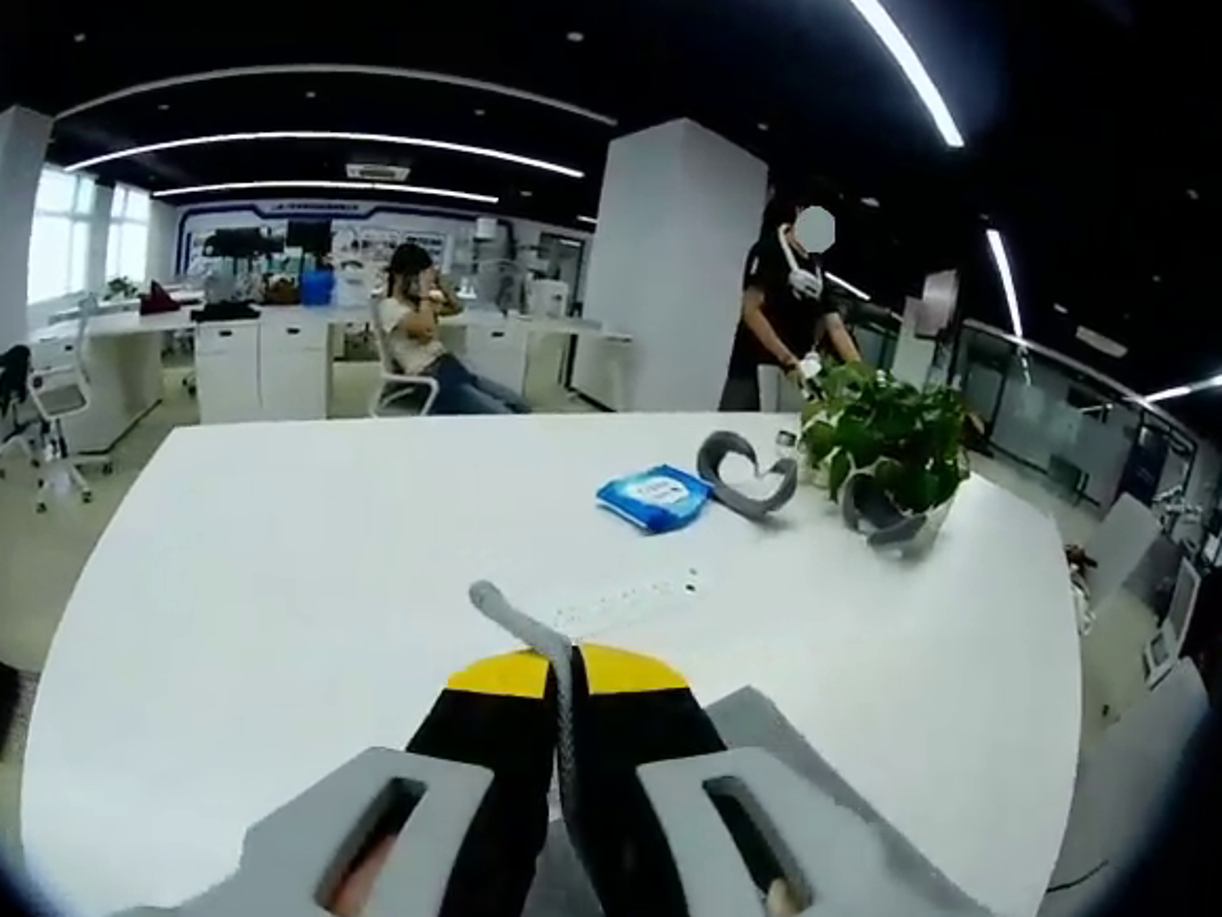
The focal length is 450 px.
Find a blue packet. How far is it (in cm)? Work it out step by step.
Pixel: (657, 499)
Edges: (619, 477), (694, 515)
Span in pixels = √((694 − 619)² + (515 − 477)²) = 84 px
Real span ≈ 12.8 cm
Depth = focal length × real span ÷ span in pixels = 450 × 12.8 ÷ 84 = 68.6 cm
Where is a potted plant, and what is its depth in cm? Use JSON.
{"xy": [882, 446], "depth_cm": 66.2}
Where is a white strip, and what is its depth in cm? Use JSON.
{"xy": [259, 135], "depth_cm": 293.6}
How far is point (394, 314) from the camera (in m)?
1.821
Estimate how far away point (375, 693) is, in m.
0.276
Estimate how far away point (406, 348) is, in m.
1.862
